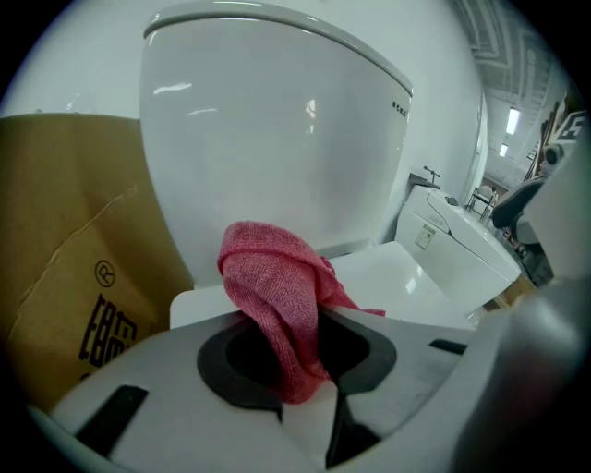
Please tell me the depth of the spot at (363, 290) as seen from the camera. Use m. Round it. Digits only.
0.16
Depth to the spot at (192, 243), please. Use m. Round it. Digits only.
0.14
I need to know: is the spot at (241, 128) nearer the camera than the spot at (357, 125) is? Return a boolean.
true
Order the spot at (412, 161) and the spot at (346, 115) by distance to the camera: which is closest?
spot at (346, 115)
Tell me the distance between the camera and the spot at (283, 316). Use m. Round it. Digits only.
0.08
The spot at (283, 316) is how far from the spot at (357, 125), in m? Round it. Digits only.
0.21
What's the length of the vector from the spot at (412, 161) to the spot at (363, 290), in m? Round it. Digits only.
0.75
